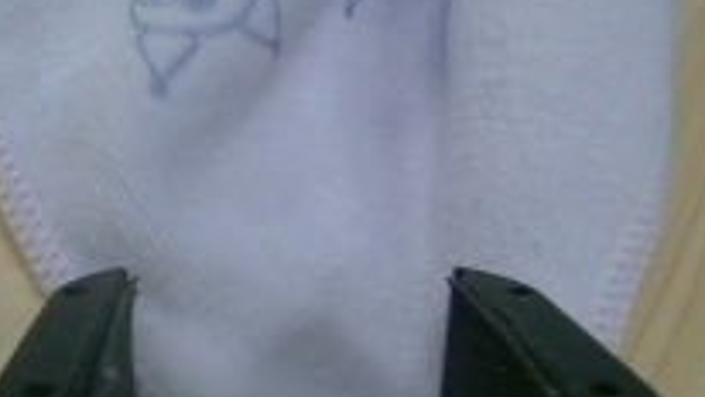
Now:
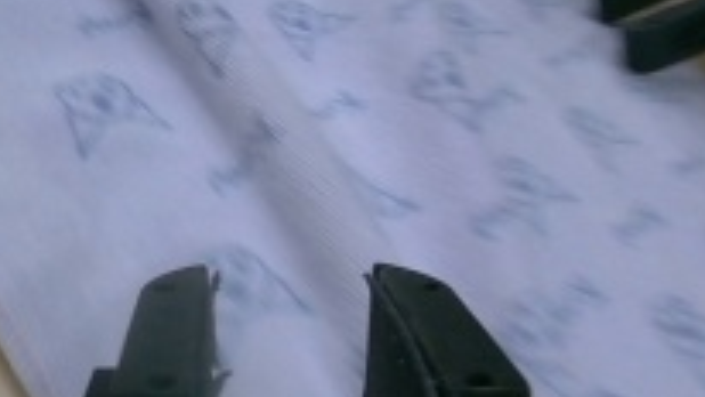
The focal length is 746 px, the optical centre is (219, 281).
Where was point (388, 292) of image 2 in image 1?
on the gripper
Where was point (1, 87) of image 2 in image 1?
out of view
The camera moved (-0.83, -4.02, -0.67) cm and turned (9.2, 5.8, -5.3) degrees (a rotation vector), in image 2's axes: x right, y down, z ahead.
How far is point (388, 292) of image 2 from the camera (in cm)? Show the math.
Same point in image 1: it moves with the camera, so can't triangulate
Estimated depth ≈ 9.7 cm
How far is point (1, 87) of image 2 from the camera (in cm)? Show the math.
Same point in image 1: out of view, so can't triangulate
Estimated depth ≈ 19.4 cm
